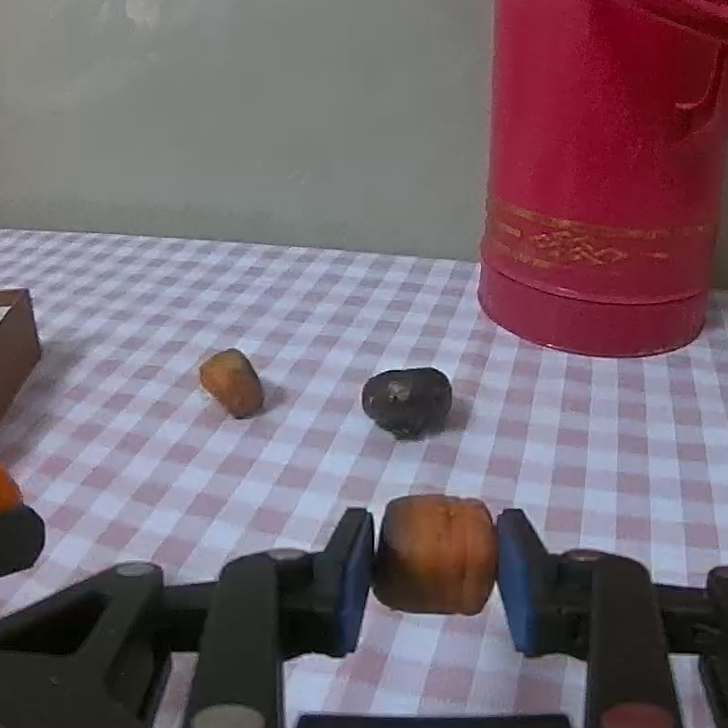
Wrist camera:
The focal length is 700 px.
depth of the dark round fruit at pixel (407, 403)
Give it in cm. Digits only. 31.1
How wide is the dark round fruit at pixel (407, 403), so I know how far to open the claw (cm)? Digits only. 4.1
